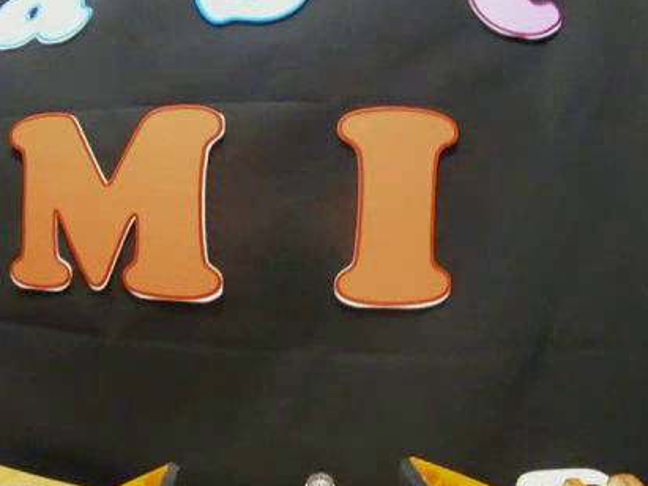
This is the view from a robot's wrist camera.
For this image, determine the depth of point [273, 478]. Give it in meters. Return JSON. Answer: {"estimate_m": 0.686}
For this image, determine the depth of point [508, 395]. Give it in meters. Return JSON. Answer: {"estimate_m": 0.663}
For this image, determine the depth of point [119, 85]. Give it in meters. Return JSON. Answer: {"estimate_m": 0.672}
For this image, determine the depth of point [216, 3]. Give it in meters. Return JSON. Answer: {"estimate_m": 0.660}
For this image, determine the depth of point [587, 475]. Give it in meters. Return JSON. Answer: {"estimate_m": 0.458}
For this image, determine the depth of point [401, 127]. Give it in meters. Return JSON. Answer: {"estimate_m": 0.656}
